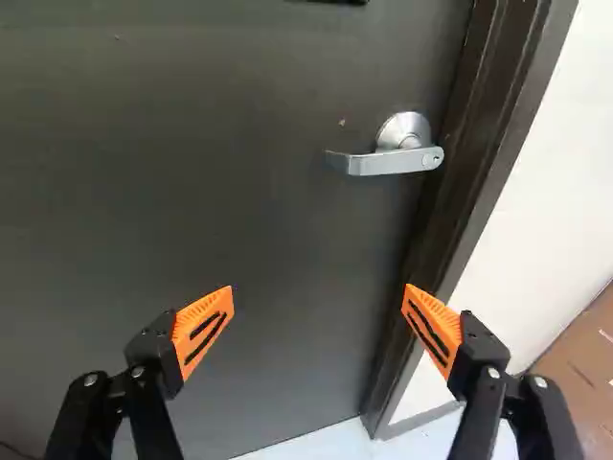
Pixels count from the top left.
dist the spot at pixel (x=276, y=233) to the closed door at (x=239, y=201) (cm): 7.1
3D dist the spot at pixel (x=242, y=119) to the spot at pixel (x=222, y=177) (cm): 7.3
